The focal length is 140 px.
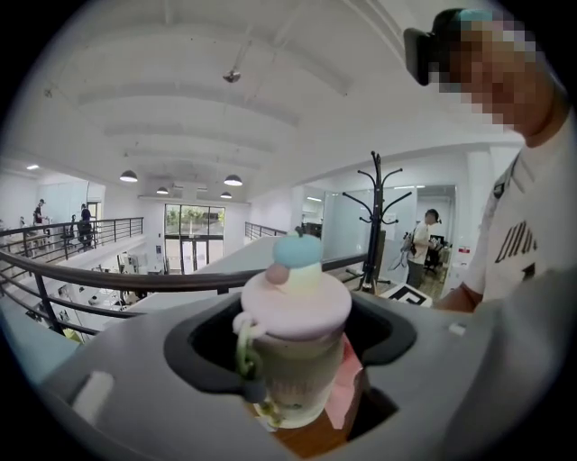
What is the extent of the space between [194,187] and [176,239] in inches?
110.34

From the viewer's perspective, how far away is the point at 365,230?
345.7 cm

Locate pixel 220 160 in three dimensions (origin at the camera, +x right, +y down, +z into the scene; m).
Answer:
(-2.533, -2.426, 4.261)

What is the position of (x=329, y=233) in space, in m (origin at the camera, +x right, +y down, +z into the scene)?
(1.292, 0.185, 4.473)

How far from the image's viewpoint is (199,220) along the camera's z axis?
19.920ft

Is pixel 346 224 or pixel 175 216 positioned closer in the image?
pixel 346 224

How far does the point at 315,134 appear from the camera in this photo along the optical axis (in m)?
2.370

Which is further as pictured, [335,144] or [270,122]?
[270,122]

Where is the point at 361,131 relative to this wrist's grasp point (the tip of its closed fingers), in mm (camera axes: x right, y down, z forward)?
(972, -1421, 1433)

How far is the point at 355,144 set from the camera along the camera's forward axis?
1.644m

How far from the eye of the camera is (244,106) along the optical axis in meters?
2.241

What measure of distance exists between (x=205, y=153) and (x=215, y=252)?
195.01 inches

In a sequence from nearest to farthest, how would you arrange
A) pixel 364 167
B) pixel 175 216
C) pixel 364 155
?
pixel 364 155 → pixel 364 167 → pixel 175 216

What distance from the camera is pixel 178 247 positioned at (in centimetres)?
569.4

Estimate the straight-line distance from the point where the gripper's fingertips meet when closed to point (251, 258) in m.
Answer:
2.280

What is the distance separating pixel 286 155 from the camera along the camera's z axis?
339.6 cm

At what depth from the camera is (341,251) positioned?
4110mm

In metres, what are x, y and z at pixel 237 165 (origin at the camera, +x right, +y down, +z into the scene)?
(-1.969, -2.324, 4.550)

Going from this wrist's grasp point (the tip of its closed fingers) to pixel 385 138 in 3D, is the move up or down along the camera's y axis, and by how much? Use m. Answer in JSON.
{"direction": "up", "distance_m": 1.146}

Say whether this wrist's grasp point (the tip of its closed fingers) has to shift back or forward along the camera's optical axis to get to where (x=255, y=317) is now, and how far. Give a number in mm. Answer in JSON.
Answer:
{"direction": "back", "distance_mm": 34}

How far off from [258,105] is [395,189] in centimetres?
366.3

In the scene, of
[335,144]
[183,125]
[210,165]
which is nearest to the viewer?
[335,144]

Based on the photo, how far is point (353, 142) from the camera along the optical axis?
1.664 m

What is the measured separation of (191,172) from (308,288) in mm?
6770

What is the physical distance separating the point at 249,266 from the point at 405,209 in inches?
138.71

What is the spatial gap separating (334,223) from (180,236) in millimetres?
7089

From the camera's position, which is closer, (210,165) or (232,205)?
(210,165)
